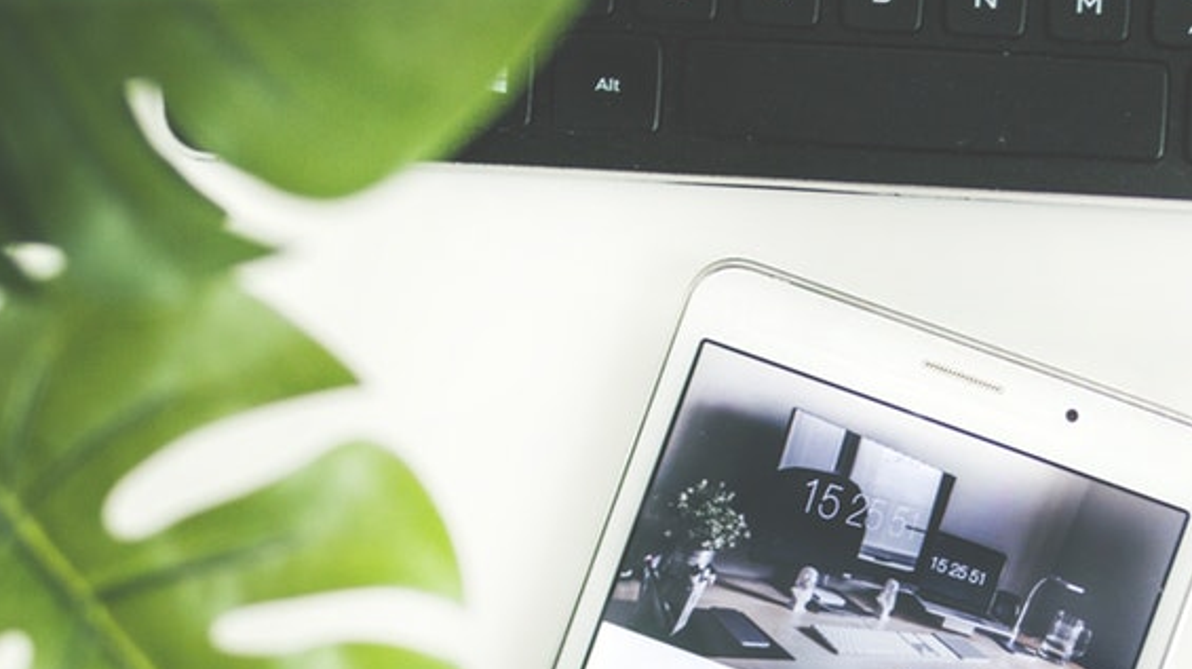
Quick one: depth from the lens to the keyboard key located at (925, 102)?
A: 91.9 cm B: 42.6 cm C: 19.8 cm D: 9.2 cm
B
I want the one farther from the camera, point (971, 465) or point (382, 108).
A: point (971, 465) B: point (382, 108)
A
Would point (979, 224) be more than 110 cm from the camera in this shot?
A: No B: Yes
A
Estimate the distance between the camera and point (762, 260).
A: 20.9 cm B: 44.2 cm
B
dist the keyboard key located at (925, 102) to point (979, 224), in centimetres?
2.7 cm
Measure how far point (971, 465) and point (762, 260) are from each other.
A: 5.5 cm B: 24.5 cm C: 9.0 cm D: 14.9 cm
A
